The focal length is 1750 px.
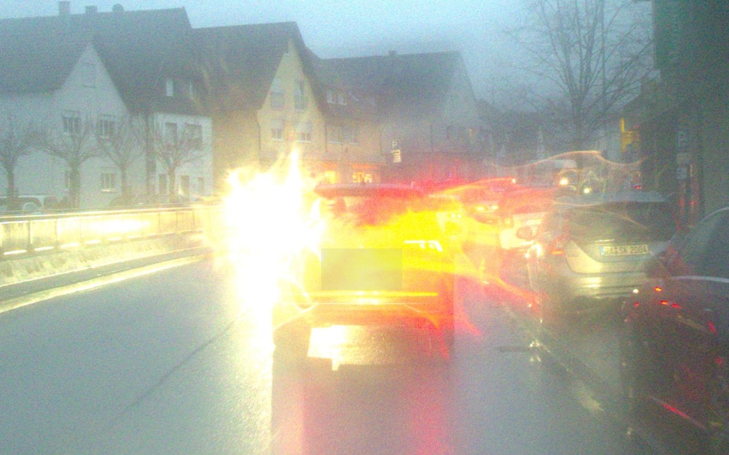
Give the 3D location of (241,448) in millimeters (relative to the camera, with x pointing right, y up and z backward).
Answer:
(-737, -1311, -10450)

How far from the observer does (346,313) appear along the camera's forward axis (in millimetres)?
16273

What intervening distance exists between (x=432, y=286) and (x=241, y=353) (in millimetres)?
1933

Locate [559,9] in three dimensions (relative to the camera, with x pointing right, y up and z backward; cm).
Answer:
(271, 301, -2429)

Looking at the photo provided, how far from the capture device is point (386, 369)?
16.1 metres

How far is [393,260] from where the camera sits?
16.3 m

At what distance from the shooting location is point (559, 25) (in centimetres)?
2424

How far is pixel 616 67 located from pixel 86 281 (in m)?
9.14

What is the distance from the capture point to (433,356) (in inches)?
643

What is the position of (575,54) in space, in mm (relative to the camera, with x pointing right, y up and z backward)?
(2981, 2427, -24729)

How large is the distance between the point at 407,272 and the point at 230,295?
65.2 inches

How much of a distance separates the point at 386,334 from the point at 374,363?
351mm

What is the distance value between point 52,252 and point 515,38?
8.74m

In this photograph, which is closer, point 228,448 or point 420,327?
point 228,448

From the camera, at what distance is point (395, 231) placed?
1629 centimetres

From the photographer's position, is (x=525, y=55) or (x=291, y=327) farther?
(x=525, y=55)

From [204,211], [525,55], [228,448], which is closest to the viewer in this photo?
[228,448]

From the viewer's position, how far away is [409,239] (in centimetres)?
1630

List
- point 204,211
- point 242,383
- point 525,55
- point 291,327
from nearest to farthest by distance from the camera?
point 242,383 → point 291,327 → point 525,55 → point 204,211

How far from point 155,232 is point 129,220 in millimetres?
2708

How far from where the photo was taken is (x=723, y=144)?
32.7 meters

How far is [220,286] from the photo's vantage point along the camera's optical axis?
16221mm
